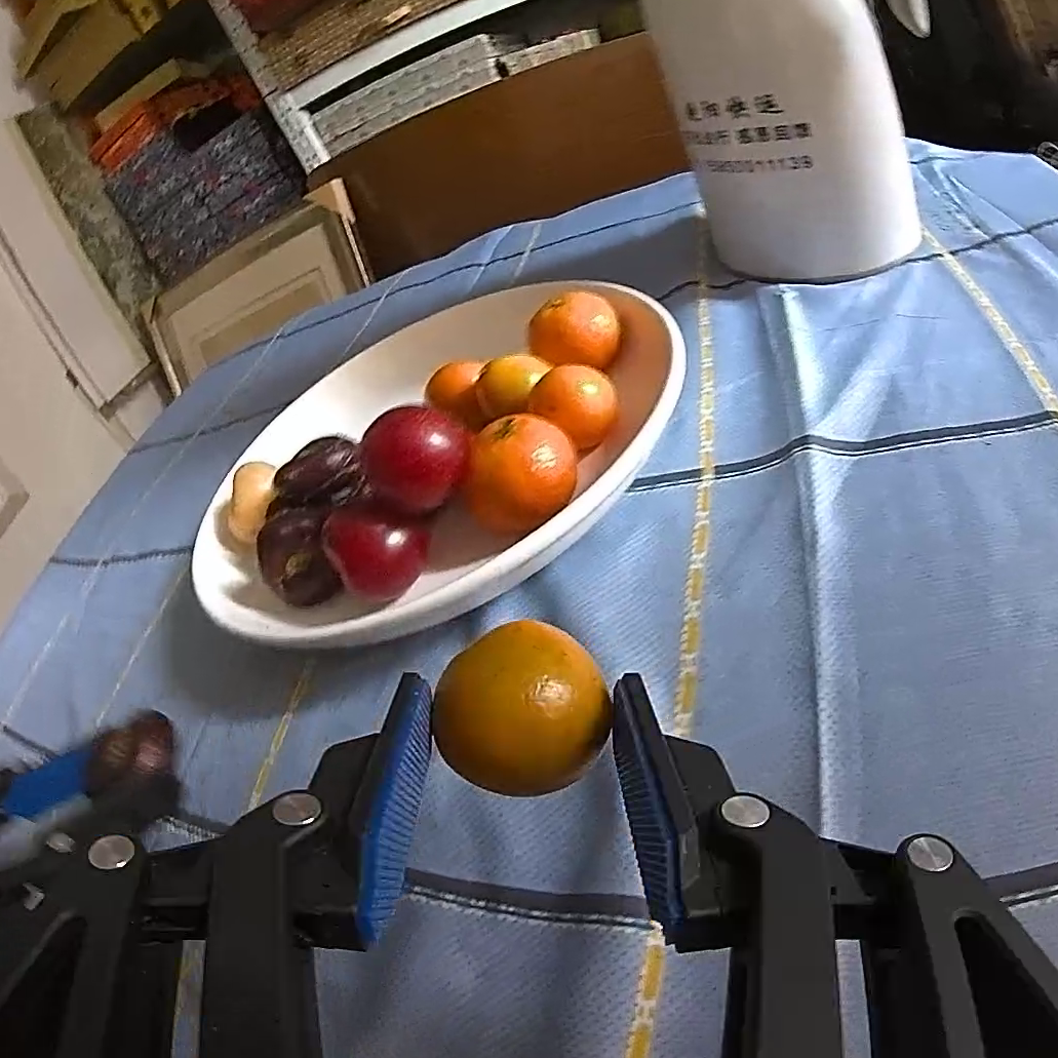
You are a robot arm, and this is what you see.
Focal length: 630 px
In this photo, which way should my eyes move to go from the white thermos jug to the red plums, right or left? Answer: left
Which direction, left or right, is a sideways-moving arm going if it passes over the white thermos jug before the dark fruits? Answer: left
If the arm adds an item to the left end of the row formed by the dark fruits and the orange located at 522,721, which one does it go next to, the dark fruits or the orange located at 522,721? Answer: the dark fruits
